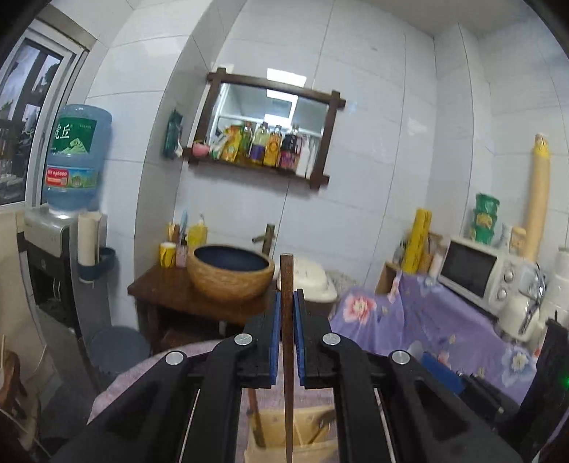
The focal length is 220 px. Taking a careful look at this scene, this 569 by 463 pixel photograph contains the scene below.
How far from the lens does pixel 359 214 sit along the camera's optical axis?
1.240m

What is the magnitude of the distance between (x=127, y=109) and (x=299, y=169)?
2.838 feet

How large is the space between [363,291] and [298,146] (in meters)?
0.755

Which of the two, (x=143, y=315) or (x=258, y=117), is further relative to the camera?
(x=258, y=117)

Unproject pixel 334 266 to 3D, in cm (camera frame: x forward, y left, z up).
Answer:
(128.2, -29.3, -20.4)

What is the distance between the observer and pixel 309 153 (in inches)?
42.90

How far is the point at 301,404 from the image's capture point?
40.9 cm

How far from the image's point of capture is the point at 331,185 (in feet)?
3.929

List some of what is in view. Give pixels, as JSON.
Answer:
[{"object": "dark wooden chopstick", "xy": [287, 359]}]

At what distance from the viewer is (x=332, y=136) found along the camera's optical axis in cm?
114.9

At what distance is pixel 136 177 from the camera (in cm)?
71.3

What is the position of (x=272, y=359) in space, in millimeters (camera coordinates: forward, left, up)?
(70, 5, -45)

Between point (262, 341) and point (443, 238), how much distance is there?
1.281 metres

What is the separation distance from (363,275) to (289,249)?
498 millimetres

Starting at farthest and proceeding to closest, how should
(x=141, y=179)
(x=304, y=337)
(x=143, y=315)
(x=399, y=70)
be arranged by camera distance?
(x=399, y=70) > (x=143, y=315) > (x=141, y=179) > (x=304, y=337)

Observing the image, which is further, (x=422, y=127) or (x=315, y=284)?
(x=422, y=127)

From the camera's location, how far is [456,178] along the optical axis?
3.226ft

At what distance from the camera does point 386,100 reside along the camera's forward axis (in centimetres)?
112.6
